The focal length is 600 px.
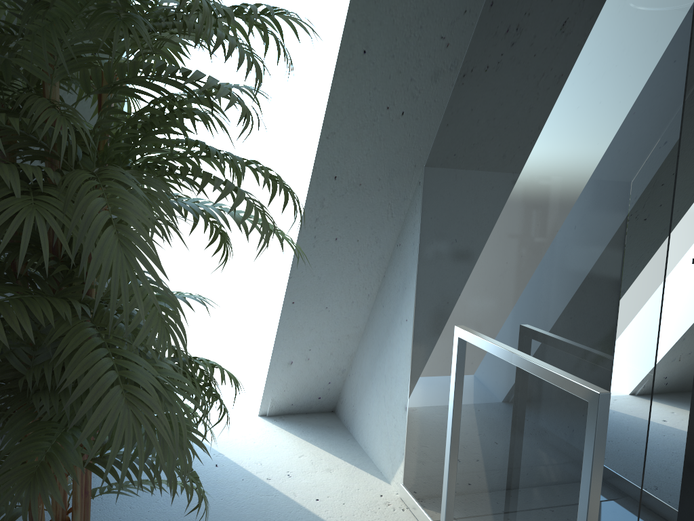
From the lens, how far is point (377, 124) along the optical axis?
2.18 m

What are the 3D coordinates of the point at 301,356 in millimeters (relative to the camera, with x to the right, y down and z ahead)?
(-231, 485, 3039)

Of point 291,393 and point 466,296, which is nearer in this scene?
point 466,296

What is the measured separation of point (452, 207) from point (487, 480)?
35.7 inches

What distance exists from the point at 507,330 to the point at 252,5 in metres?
1.13

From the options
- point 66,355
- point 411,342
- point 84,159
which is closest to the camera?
point 66,355

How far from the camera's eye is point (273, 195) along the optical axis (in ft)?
4.25

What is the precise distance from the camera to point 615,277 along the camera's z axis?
1.36m

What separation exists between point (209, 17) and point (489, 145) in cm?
109

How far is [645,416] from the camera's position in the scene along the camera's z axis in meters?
1.27

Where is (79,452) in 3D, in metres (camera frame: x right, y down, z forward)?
(-0.45, 0.32, 1.01)

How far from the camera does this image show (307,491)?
2.51 m

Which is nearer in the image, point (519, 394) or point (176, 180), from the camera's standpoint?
point (176, 180)

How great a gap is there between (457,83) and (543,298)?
89 cm

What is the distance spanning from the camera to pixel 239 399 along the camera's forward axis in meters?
3.48

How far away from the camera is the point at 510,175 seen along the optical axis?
1.77m

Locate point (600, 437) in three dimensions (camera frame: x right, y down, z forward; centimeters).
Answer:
(52, 36, 123)

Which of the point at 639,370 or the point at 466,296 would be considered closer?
the point at 639,370

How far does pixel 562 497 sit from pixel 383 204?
1307mm

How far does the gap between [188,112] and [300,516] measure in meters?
1.71

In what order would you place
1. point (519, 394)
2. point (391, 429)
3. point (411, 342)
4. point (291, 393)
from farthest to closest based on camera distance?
point (291, 393)
point (391, 429)
point (411, 342)
point (519, 394)

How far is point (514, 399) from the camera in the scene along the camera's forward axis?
1.73 m

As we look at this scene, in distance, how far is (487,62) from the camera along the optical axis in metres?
1.91
